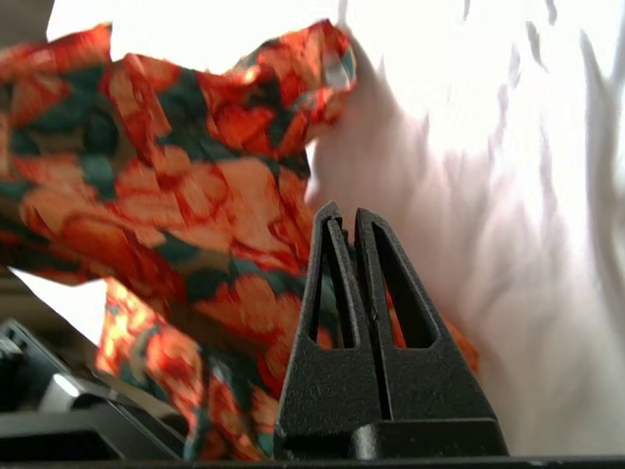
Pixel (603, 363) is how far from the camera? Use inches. 9.8
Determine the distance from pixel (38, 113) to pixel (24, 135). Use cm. 1.6
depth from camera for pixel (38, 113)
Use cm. 25.5
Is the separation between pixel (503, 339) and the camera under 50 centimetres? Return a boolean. true
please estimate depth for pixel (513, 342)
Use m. 0.276
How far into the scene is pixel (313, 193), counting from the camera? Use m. 0.394
